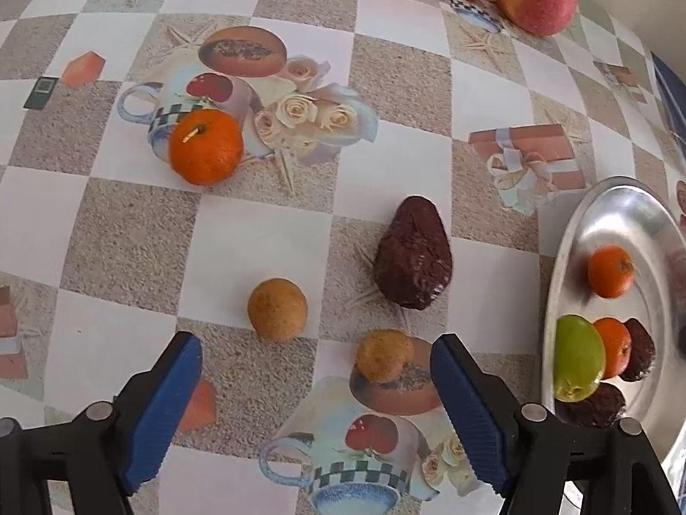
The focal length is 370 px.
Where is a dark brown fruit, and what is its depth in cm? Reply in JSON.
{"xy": [414, 257], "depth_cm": 15.0}
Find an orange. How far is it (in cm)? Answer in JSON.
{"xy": [205, 144], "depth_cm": 15.3}
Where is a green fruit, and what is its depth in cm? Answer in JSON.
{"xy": [577, 360], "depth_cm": 14.7}
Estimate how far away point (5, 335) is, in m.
0.140
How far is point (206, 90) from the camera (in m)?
0.189
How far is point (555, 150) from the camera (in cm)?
21.3
